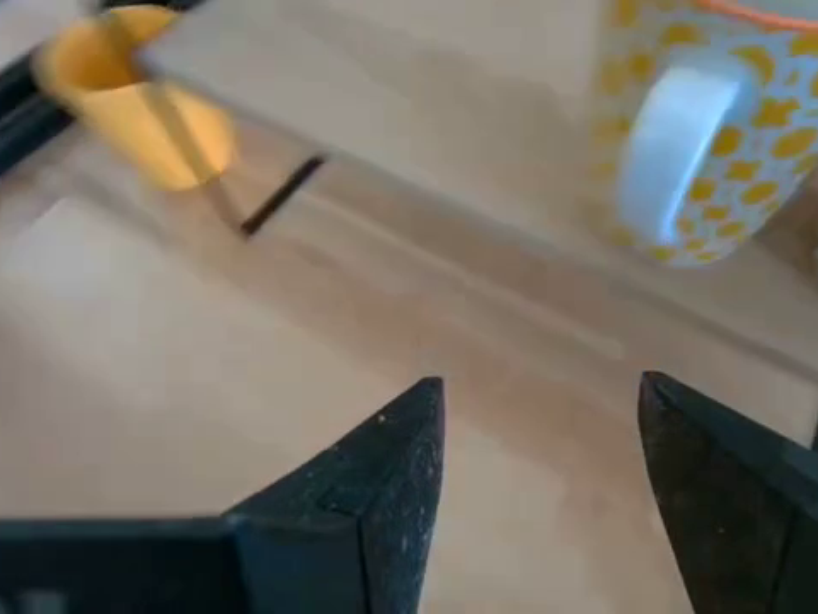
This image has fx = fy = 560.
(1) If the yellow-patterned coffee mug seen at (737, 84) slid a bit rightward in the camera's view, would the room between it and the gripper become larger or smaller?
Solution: Larger.
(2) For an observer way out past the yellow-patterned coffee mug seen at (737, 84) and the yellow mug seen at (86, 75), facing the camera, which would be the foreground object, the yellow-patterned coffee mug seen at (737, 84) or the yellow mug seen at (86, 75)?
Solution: The yellow mug.
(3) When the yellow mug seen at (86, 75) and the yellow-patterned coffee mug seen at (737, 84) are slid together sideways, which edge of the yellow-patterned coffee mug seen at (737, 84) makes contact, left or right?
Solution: Left.
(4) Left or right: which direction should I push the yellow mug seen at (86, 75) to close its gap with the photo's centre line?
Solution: Right.
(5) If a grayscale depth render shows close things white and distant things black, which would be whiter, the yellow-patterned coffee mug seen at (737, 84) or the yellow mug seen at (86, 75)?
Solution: The yellow-patterned coffee mug.
